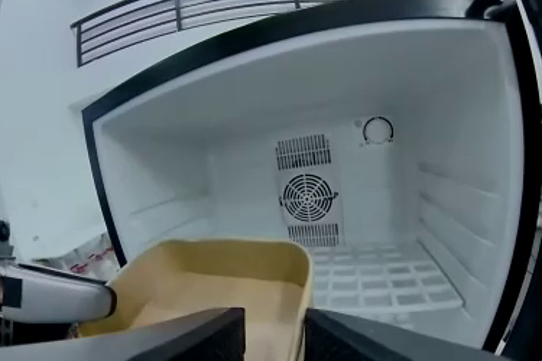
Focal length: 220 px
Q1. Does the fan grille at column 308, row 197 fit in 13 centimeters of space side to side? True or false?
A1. True

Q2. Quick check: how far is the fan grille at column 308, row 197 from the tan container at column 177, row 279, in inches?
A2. About 9.2 inches

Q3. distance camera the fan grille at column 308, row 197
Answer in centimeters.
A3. About 34.8 centimeters

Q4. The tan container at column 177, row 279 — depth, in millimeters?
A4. About 186 millimeters

